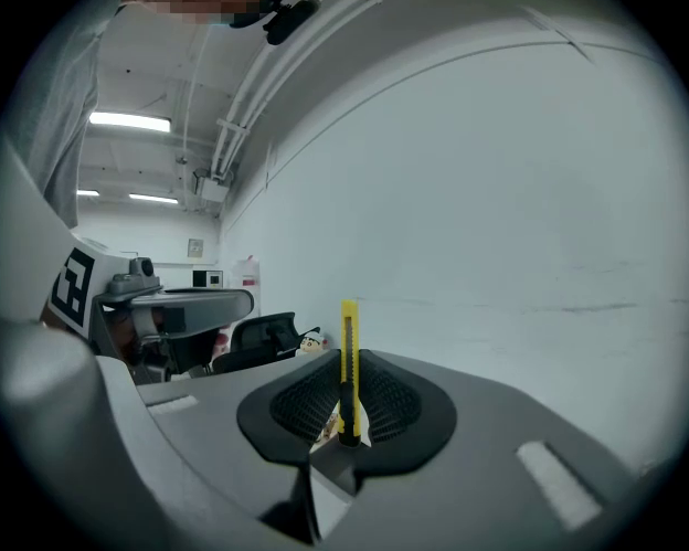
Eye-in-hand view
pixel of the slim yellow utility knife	(348, 360)
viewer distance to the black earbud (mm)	not in view
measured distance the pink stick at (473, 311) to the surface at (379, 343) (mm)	pink stick not visible
